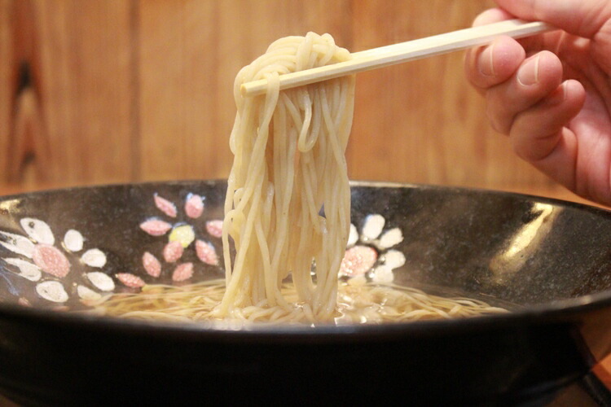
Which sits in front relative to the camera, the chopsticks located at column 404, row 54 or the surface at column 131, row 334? The surface at column 131, row 334.
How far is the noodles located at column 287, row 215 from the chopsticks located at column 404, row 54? 0.084 metres.
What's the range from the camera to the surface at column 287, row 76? 0.396 metres.
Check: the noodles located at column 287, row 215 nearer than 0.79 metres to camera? Yep.
